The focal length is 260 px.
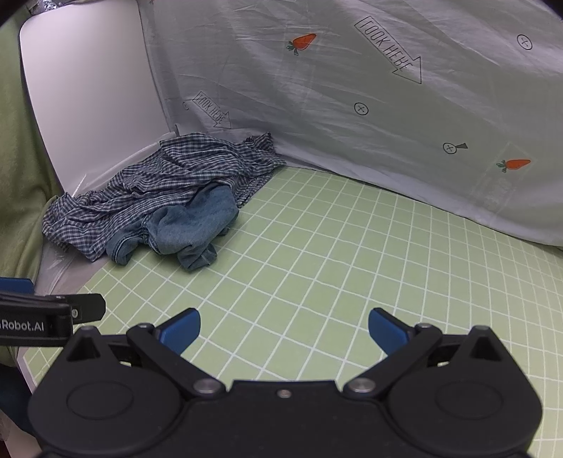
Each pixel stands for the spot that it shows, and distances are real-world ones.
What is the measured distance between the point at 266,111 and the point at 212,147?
0.531 feet

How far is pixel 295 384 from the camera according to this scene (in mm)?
54

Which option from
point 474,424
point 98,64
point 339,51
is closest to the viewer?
point 474,424

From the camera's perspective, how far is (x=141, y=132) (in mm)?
642

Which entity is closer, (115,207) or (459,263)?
(459,263)

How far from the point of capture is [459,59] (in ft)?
0.933

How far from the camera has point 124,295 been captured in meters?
0.332

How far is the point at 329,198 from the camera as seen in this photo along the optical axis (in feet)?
1.657

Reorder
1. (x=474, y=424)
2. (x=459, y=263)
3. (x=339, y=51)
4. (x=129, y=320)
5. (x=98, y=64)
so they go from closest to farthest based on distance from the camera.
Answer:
(x=474, y=424) → (x=129, y=320) → (x=459, y=263) → (x=339, y=51) → (x=98, y=64)

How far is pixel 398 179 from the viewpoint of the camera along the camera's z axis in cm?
51.6

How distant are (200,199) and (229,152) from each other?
13.7 centimetres

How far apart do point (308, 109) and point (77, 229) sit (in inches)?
20.53

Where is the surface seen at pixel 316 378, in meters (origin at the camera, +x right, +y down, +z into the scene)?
(0.036, 0.156, 0.242)

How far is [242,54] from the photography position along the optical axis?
503 mm

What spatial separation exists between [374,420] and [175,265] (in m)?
0.386

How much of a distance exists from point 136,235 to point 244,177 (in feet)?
0.827

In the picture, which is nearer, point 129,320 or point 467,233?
point 129,320

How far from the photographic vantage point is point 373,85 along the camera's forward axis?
416mm

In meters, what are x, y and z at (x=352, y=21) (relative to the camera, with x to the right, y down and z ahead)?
(0.120, -0.364, 0.340)

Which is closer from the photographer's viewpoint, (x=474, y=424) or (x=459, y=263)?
(x=474, y=424)

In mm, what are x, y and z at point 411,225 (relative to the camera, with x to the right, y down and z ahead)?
(234, -9, 435)

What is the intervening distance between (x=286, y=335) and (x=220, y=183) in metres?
0.310

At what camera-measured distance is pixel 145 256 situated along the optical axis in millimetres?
396
